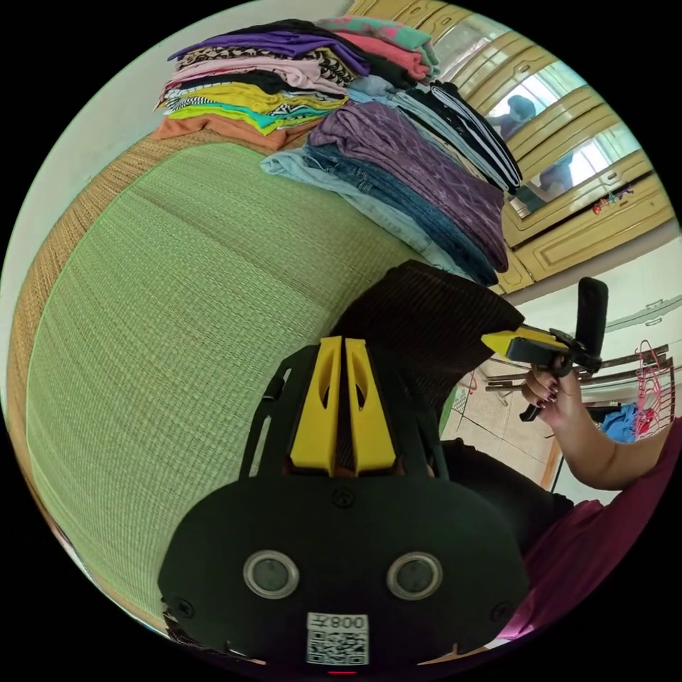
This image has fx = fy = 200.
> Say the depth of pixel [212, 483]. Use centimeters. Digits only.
31.4
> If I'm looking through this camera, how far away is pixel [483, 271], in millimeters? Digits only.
511
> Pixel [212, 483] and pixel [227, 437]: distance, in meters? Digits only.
0.121
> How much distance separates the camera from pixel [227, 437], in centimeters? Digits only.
34.6
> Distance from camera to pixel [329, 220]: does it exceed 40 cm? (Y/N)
Y
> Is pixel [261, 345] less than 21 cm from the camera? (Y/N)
N
